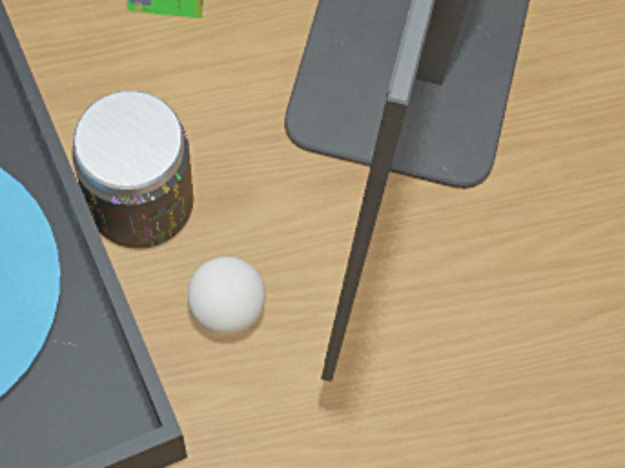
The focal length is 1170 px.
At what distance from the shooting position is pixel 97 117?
814 millimetres

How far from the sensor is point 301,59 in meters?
0.957

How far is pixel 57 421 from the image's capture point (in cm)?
83.5

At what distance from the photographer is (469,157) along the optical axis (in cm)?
92.9

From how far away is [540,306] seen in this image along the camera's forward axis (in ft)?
2.934

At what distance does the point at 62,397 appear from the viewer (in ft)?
2.762

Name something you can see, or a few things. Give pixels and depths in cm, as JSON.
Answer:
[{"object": "monitor", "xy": [372, 30], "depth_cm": 96.9}]

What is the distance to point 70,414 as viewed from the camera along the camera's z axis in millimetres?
838

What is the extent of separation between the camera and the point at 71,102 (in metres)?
0.939
